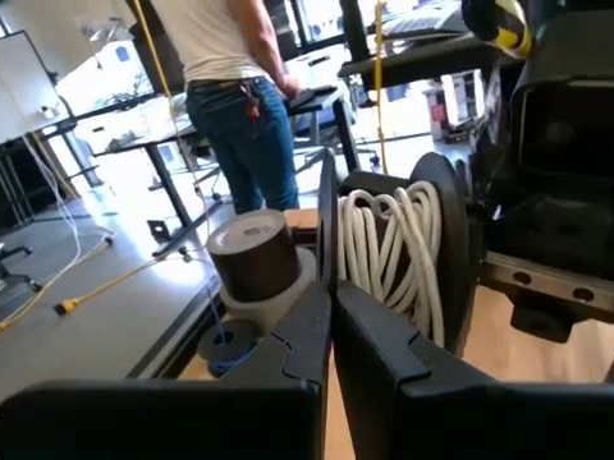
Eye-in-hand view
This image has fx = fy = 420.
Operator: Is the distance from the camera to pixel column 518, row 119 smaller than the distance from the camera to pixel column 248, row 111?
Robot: Yes
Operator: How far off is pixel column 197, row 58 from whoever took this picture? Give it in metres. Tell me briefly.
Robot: Approximately 1.46 meters.
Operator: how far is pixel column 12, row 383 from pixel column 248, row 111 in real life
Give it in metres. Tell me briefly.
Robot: It's about 1.83 meters.
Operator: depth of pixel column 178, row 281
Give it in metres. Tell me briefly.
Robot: Depth: 2.46 meters.
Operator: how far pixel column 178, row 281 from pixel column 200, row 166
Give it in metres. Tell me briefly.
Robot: 1.52 meters or so.
